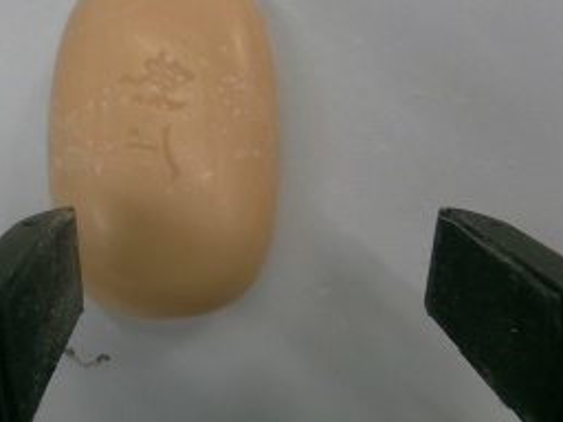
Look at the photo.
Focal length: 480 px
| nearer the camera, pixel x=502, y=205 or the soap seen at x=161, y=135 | soap seen at x=161, y=135 |
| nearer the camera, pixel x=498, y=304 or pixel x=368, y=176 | pixel x=498, y=304 |
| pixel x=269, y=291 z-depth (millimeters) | 130 |
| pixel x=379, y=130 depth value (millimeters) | 136 |
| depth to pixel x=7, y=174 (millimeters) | 127 |
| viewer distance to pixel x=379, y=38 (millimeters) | 138 |
